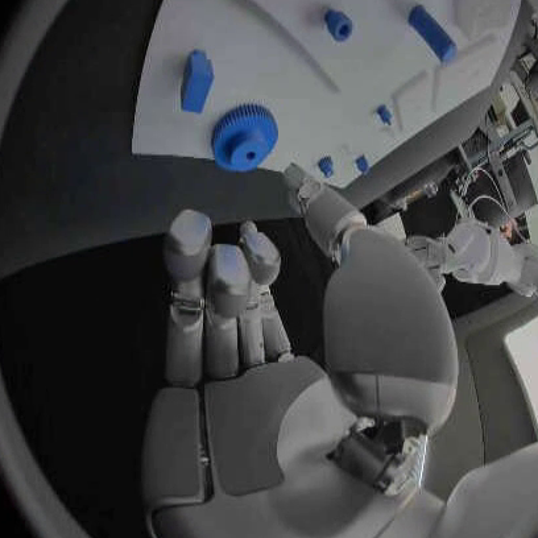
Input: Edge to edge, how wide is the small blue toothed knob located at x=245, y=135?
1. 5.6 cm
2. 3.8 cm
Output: 1
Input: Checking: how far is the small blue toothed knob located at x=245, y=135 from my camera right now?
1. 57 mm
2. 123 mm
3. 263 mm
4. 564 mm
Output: 2
